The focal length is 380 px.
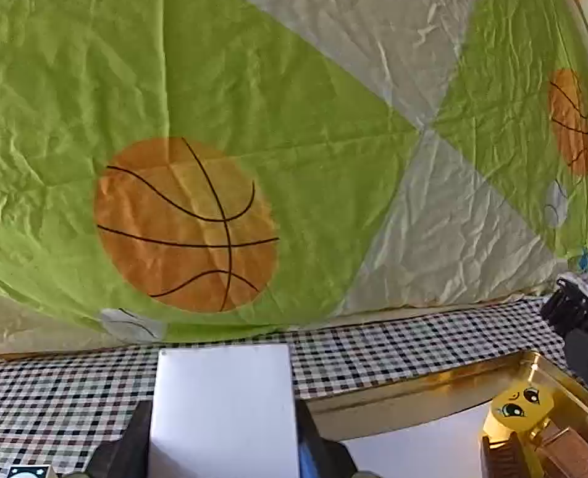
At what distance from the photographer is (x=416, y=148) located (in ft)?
1.196

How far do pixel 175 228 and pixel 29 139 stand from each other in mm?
152

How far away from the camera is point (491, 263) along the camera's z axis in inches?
16.78

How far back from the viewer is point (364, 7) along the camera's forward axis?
32.2cm

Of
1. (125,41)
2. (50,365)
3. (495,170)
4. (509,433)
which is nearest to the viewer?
(509,433)

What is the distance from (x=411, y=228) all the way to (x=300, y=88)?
0.576ft

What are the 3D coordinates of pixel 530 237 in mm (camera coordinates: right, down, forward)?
(322, -19, 441)

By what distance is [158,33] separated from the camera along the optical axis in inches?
10.67

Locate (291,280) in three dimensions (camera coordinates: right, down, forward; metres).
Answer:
(-0.002, 0.039, 0.352)

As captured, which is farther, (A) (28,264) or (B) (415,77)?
(B) (415,77)

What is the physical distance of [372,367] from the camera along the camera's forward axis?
12.97 inches

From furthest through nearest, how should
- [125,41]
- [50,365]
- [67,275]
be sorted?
[50,365], [67,275], [125,41]

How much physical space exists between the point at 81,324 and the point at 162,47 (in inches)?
10.70

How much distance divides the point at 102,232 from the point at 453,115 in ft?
1.204

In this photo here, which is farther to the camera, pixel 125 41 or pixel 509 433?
pixel 125 41

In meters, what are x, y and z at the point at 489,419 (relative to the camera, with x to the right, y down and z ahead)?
(0.141, 0.112, 0.214)

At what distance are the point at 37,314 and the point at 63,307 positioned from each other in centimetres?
3.5

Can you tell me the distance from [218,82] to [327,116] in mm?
98

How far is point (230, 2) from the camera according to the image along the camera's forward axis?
28.5 centimetres

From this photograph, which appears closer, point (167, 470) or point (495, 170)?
point (167, 470)

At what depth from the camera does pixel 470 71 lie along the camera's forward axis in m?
0.369

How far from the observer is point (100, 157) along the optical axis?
277 millimetres

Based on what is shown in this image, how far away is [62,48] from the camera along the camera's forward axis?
0.809 feet
